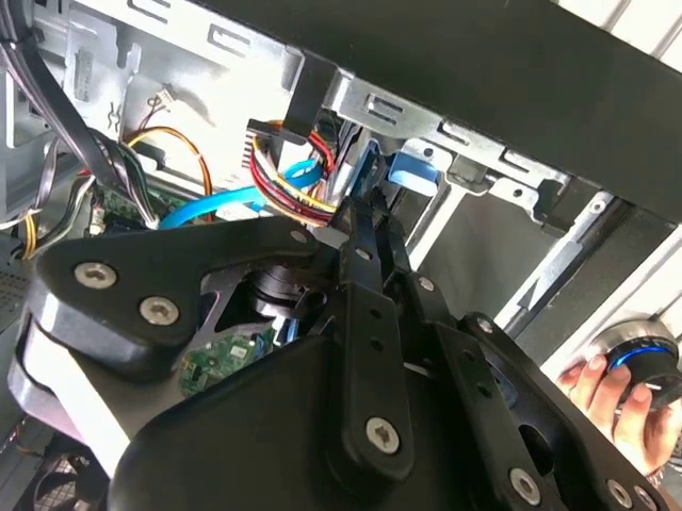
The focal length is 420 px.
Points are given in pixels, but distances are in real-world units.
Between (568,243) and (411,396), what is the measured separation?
3.88 inches

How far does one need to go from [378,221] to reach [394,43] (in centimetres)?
6.1

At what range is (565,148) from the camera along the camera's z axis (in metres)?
0.124

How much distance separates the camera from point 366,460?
0.191 ft

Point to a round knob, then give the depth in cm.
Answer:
[642,363], 36.1 cm

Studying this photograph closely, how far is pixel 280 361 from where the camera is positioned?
7.6 cm

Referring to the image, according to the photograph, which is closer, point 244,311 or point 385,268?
point 244,311

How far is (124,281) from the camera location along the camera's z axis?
7.2cm

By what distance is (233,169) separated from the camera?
316 millimetres

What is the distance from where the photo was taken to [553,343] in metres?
0.165

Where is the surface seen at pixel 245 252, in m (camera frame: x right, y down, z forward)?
(-0.021, 0.000, 0.096)

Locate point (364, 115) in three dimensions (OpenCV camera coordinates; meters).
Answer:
(0.008, -0.041, 0.127)

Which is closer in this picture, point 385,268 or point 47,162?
point 385,268

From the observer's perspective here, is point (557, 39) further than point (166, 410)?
Yes

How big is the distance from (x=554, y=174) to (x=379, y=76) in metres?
0.065

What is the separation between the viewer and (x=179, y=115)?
0.965 ft

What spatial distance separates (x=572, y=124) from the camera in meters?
0.121

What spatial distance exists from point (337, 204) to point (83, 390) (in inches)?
4.52
